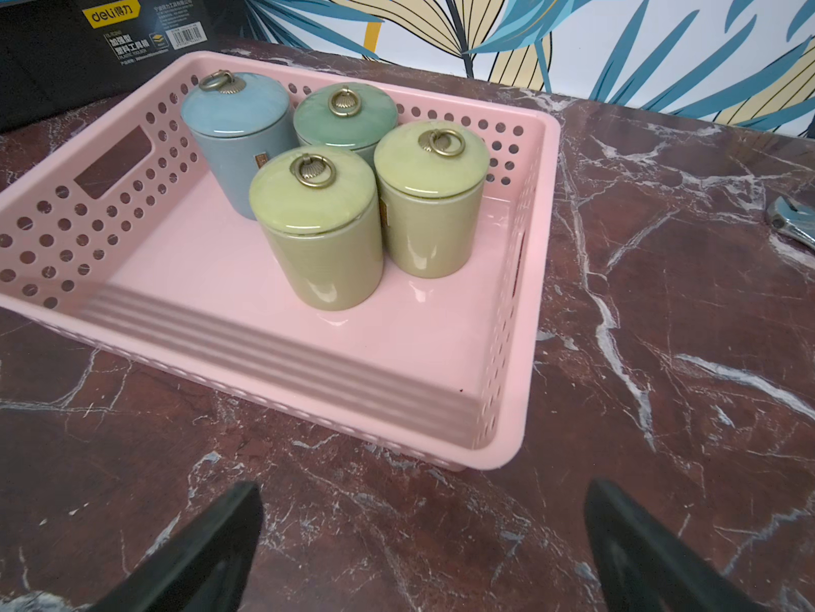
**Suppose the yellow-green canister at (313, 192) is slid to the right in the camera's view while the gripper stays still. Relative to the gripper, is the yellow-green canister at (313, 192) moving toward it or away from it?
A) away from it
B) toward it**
B)

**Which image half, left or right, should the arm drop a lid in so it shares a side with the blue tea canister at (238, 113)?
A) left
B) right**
A)

